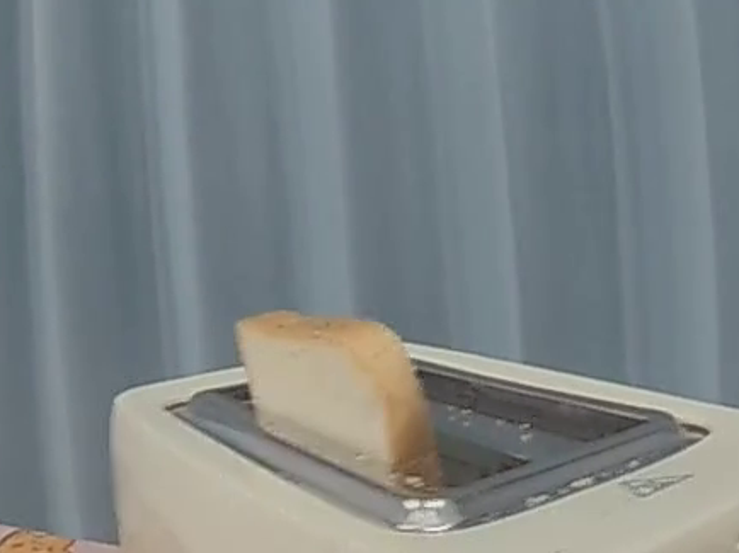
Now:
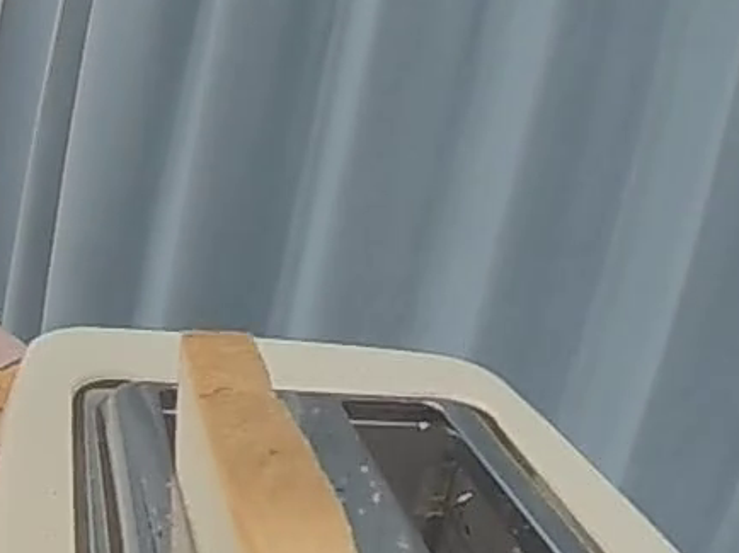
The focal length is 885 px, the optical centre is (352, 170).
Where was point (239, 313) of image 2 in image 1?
hidden
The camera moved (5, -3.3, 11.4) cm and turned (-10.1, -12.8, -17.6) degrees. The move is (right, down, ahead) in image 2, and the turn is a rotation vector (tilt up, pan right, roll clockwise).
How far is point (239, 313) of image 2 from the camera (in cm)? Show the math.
Match in image 1: hidden, so can't triangulate
Depth by eye ≈ 111.7 cm
